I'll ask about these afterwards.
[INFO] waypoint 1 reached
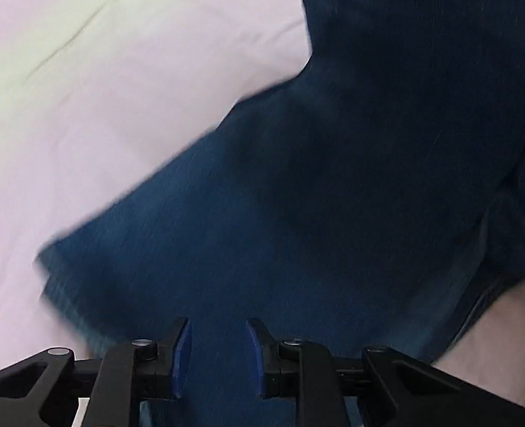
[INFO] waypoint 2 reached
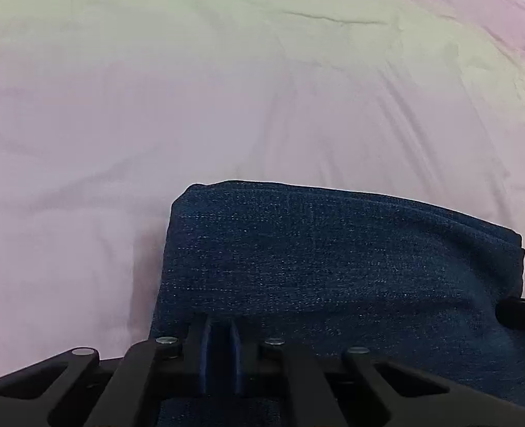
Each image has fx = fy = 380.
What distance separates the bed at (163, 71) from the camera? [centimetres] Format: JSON {"answer_cm": 25.5}
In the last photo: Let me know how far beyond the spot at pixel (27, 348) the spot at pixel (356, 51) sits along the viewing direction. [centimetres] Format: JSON {"answer_cm": 19.7}
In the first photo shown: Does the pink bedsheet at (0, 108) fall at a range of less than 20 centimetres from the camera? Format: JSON {"answer": false}
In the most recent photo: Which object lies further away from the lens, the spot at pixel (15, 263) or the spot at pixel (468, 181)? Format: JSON {"answer": "spot at pixel (468, 181)"}
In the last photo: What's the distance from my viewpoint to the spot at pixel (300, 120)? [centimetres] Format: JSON {"answer_cm": 26.6}
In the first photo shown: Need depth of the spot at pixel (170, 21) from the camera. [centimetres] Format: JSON {"answer_cm": 38.0}
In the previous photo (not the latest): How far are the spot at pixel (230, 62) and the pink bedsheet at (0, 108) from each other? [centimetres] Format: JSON {"answer_cm": 27.6}
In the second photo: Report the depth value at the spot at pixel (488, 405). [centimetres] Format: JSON {"answer_cm": 6.4}
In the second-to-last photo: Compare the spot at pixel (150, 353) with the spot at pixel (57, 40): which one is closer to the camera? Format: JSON {"answer": "spot at pixel (150, 353)"}
